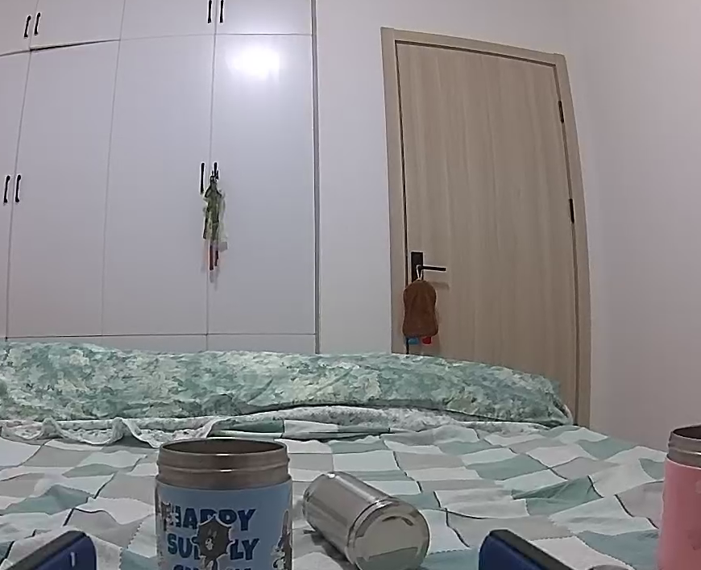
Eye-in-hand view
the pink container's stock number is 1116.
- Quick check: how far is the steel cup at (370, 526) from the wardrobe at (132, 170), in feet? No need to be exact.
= 8
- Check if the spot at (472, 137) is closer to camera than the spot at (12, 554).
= No
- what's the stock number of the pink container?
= the pink container's stock number is 1116.
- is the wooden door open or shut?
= the wooden door is shut.
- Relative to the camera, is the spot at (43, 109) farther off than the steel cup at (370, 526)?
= Yes
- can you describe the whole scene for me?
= it's a bedroom seen from low over a bed with a green, white and grey checked cover and a long green patterned bundle of bedding across it. a blue container with lettering, a silver metal one and part of a pink one are in the foreground. behind the bed there's a white wardrobe with dark handles and a light wood door with a brown item hanging from its handle.
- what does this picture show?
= a bedroom with a few metal-rimmed or silver containers on a checked bed, in front of a white wardrobe and a wooden door.
